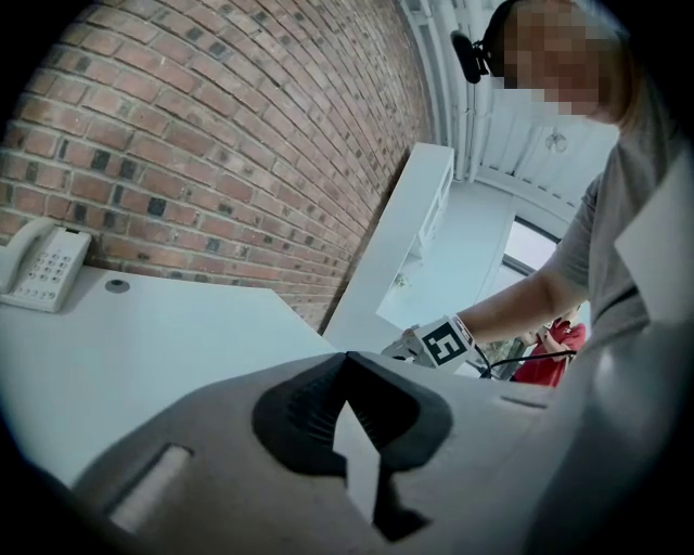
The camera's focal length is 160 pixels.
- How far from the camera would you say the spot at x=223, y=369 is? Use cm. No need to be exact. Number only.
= 21
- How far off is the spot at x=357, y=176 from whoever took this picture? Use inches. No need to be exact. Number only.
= 29
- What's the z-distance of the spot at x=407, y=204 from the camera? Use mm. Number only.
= 902
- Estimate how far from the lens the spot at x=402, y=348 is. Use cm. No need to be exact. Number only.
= 28
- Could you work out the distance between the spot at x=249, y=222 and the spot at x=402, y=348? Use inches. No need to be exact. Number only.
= 21
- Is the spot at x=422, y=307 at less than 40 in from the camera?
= no
